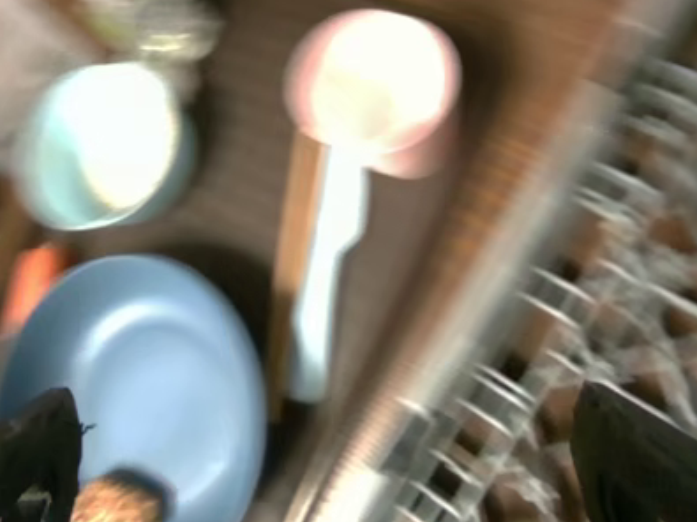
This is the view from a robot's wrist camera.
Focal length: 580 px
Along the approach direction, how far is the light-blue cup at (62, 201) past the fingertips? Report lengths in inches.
12.5 in or so.
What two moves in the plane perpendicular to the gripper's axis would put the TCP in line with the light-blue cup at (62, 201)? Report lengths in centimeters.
The alignment correction needed for the light-blue cup at (62, 201) in the gripper's frame is 19.7 cm left and 8.8 cm down.
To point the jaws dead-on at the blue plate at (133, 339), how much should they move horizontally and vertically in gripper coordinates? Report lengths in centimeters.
The in-plane displacement from the gripper axis to the blue plate at (133, 339) amounts to 13.8 cm left and 16.9 cm down.
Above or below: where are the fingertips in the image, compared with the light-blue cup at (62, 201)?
The fingertips appear below the light-blue cup at (62, 201) in the image.
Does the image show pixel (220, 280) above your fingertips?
Yes.
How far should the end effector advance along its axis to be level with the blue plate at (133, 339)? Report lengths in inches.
It's 10.2 in.
